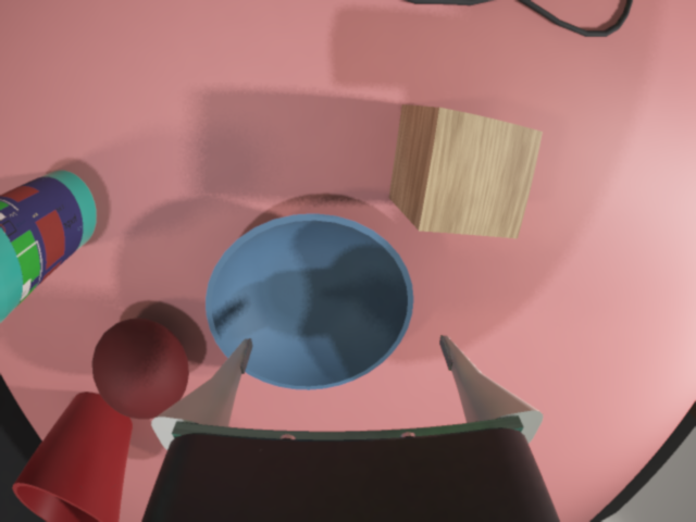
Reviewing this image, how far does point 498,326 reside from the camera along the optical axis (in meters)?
0.229

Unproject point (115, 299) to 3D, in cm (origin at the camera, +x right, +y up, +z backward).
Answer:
(-13.7, -2.3, -18.0)

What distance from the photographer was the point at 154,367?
0.498 feet

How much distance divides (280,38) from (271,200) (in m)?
0.078

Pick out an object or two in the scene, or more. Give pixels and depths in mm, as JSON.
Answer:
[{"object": "bowl", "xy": [310, 300], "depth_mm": 193}, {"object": "ball", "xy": [140, 368], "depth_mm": 147}, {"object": "cube", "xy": [462, 172], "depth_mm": 128}, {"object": "cup", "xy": [78, 464], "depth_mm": 149}]

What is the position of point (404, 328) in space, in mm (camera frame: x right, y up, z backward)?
(29, -35, -179)

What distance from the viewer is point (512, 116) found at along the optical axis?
0.168 m

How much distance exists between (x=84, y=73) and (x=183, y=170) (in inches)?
3.02

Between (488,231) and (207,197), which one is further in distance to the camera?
(207,197)

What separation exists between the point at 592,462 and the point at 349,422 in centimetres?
44.5

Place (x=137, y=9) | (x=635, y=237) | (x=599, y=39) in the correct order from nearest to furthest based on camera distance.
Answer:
1. (x=137, y=9)
2. (x=599, y=39)
3. (x=635, y=237)

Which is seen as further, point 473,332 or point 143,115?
point 473,332

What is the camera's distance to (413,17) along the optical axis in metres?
0.140

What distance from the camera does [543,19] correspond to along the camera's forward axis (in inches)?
5.67

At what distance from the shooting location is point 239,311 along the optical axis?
18.1cm

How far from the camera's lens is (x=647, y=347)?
0.288 m

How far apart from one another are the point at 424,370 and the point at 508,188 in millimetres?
146

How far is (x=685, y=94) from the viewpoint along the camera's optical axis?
17.0 cm
